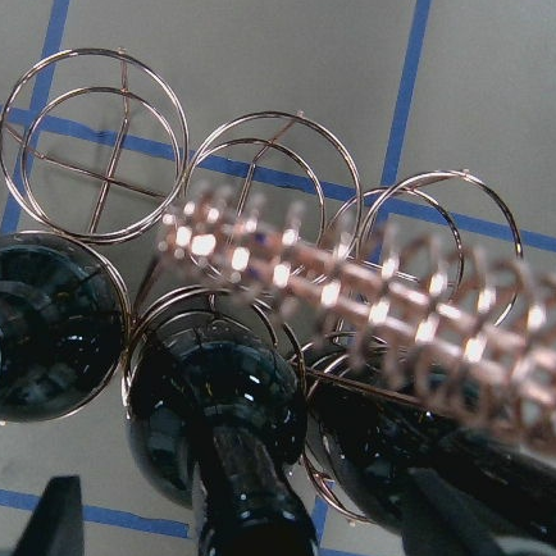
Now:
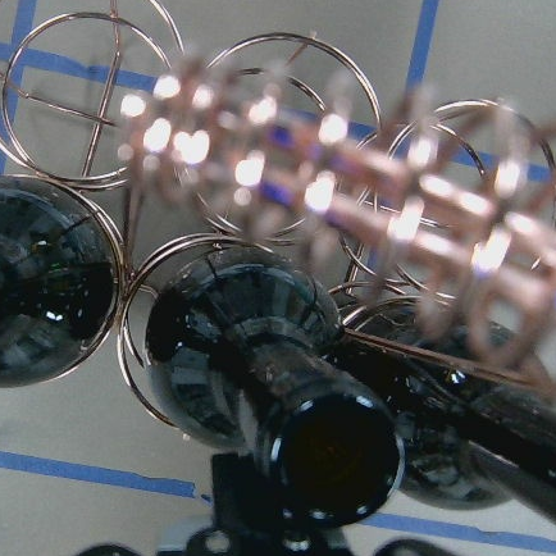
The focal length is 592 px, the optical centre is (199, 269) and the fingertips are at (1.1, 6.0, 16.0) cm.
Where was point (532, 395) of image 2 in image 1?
[491, 435]
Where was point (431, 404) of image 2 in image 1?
[402, 443]
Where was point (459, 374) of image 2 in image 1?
[428, 415]
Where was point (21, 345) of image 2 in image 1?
[39, 383]
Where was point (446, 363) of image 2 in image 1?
[415, 404]
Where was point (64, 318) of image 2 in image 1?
[77, 360]
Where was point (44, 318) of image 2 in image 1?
[62, 359]
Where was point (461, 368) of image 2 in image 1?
[429, 409]
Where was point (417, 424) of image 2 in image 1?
[392, 463]
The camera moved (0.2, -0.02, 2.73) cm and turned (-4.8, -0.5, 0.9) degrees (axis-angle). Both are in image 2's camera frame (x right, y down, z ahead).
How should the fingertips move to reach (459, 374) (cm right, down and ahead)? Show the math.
Same point in image 1: (428, 415)
Lens distortion: small
With the camera's turn undone = (428, 415) rotated by (4.8, 0.5, -0.9) degrees = (432, 360)
Shift in x = 432 - 459 = -27 px
Pixels from centre = 432 - 199 = 233 px
Depth = (focal length · move right - pixels from centre · move ahead) / shift = (592 · 0.2 - 233 · 2.73) / (-27) = (118.4 - 636.09) / (-27) = -517.69 / (-27) = 19.2 cm
Right of the camera = (x - centre x) · depth / focal length = (459 - 199) · 19.2 / 592 = 8.4 cm
Down from the camera = (y - centre y) · depth / focal length = (374 - 269) · 19.2 / 592 = 3.4 cm
Offset = (right, down, depth) - fingertips = (8.4, 3.4, 19.2) - (1.1, 6.0, 16.0) = (7.3, -2.6, 3.2) cm
Would the fingertips close on that exact spot? no
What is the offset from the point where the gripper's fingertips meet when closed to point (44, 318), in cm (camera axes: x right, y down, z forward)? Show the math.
Same point in image 1: (62, 359)
Lens distortion: small
With the camera's turn undone = (62, 359) rotated by (4.8, 0.5, -0.9) degrees = (70, 311)
Shift in x = 70 - 44 = 26 px
Pixels from centre = 70 - 199 = -129 px
Depth = (focal length · move right - pixels from centre · move ahead) / shift = (592 · 0.2 - (-129) · 2.73) / 26 = (118.4 - (-352.17)) / 26 = 470.57 / 26 = 18.1 cm
Right of the camera = (x - centre x) · depth / focal length = (44 - 199) · 18.1 / 592 = -4.7 cm
Down from the camera = (y - centre y) · depth / focal length = (318 - 269) · 18.1 / 592 = 1.5 cm
Offset = (right, down, depth) - fingertips = (-4.7, 1.5, 18.1) - (1.1, 6.0, 16.0) = (-5.8, -4.5, 2.1) cm
Would the fingertips close on that exact spot? no
